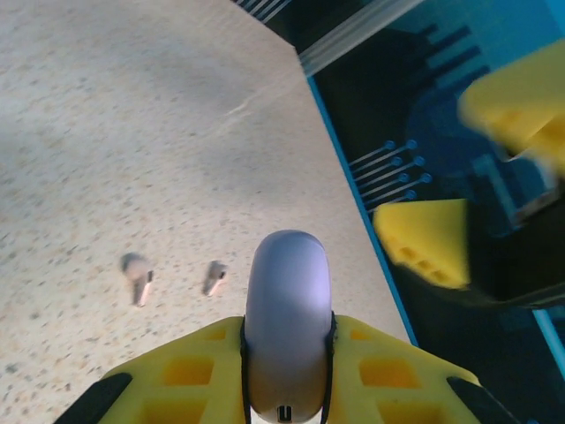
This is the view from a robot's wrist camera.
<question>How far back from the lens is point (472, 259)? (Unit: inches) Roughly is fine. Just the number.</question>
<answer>8</answer>
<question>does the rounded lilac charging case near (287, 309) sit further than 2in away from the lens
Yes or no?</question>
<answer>Yes.</answer>
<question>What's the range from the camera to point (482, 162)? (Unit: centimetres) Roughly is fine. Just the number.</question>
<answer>61</answer>
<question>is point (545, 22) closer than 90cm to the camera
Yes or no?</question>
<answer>Yes.</answer>
